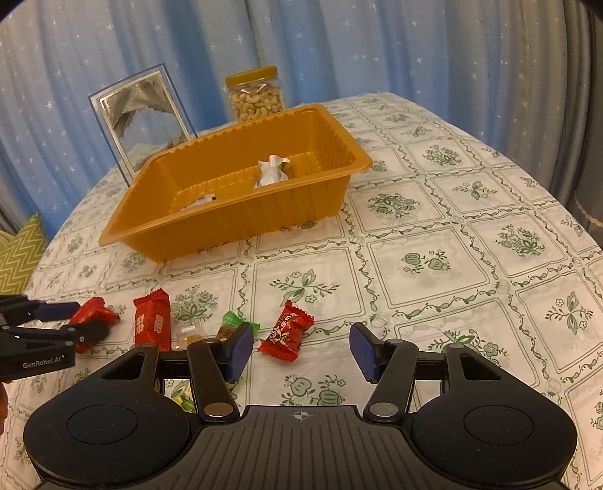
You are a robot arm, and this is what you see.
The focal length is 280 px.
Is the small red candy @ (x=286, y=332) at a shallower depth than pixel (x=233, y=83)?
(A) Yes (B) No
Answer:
A
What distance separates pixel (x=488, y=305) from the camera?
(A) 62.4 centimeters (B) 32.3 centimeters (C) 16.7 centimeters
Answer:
C
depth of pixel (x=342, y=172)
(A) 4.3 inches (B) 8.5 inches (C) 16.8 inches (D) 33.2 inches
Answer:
B
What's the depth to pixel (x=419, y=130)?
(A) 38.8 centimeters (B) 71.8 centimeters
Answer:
A
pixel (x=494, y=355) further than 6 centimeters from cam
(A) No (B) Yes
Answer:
B
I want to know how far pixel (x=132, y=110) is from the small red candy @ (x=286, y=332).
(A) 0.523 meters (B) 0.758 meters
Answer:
A
